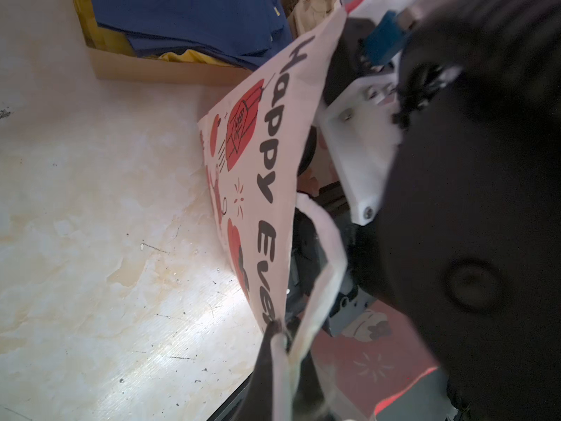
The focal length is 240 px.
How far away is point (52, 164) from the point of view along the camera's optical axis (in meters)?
0.252

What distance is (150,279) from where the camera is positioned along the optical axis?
0.299 metres

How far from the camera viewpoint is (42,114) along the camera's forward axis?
0.248 m

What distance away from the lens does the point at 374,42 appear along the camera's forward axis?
0.103 meters

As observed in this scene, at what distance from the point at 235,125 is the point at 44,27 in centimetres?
29.1

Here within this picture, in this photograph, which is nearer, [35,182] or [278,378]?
[278,378]

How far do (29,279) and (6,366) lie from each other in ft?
0.255

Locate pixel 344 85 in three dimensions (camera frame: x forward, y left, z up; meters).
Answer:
(0.111, -0.031, 0.056)

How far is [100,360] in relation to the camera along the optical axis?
27.3 centimetres

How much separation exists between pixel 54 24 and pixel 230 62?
193 millimetres

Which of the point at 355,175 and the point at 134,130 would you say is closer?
the point at 355,175

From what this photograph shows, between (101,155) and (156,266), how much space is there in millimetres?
140

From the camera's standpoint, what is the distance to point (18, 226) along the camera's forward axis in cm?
24.0

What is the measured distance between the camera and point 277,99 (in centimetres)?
10.0

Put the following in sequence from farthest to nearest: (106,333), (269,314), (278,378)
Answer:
1. (106,333)
2. (269,314)
3. (278,378)

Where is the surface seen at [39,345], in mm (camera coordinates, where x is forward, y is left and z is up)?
(248, 247, -128)

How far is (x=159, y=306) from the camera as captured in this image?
30.3 centimetres
